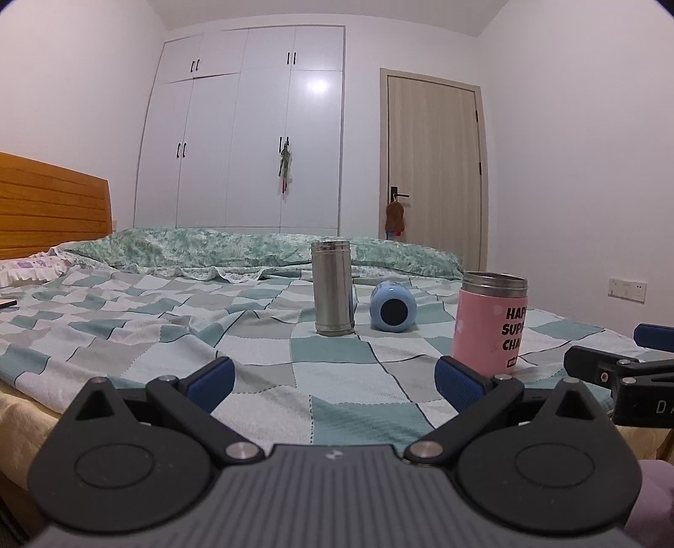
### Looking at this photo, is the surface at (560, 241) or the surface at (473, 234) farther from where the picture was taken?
surface at (473, 234)

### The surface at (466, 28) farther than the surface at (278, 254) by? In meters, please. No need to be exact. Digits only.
0.9

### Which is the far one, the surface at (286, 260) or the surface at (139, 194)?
surface at (139, 194)

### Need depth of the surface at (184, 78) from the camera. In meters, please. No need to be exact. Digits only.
2.0

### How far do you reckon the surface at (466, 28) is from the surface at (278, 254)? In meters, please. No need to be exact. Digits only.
2.7

